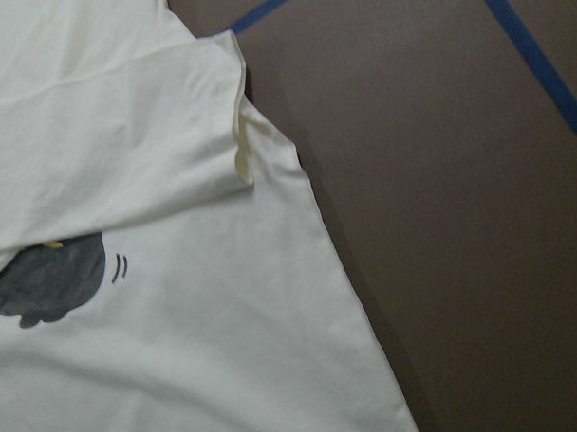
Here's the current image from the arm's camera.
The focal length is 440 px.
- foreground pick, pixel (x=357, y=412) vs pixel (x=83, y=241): pixel (x=357, y=412)
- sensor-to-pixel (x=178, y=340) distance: 0.30 m
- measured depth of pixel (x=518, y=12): 0.25 m
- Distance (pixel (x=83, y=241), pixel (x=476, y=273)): 0.28 m
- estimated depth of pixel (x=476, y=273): 0.24 m
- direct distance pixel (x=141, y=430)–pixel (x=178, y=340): 0.07 m
